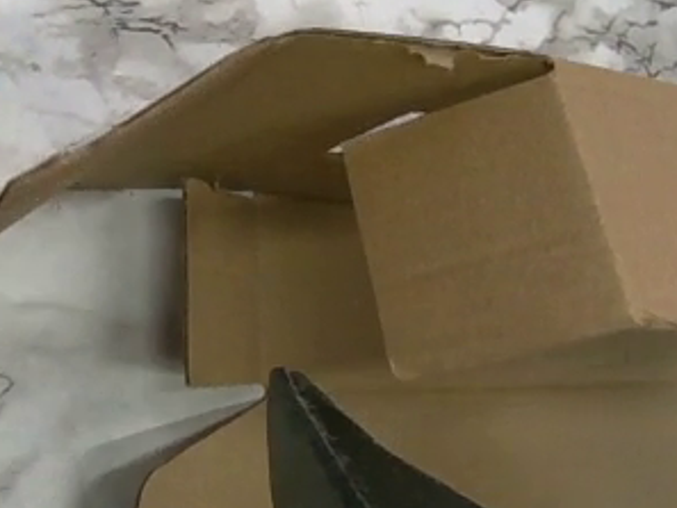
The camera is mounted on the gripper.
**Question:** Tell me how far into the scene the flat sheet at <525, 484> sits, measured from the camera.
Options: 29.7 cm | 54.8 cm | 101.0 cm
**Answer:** 29.7 cm

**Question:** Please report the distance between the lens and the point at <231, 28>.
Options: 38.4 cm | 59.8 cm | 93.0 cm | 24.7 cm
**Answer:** 24.7 cm

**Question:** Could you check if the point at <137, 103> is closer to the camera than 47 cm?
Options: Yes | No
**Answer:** Yes

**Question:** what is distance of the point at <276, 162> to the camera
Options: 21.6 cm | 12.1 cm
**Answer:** 21.6 cm

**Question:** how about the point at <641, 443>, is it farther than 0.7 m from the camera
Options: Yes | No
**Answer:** No

